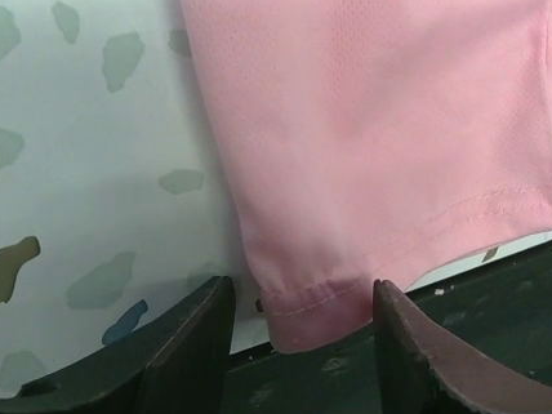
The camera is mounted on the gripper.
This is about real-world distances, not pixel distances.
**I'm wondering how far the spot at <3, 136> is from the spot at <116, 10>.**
Around 0.038 metres.

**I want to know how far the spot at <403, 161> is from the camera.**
Estimated at 0.157 metres.

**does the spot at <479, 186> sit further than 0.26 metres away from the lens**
no

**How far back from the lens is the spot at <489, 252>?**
Looks like 0.191 metres.

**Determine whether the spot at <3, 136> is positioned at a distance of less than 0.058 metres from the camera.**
no

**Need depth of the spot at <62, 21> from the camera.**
It's roughly 0.114 metres from the lens.

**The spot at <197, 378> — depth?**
Depth: 0.110 metres.

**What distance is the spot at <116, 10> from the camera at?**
About 0.117 metres from the camera.

